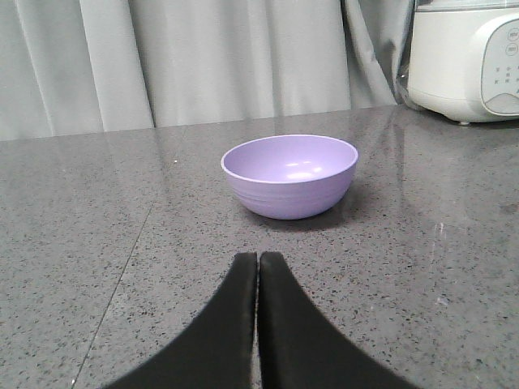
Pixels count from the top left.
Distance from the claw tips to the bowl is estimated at 0.332 m.
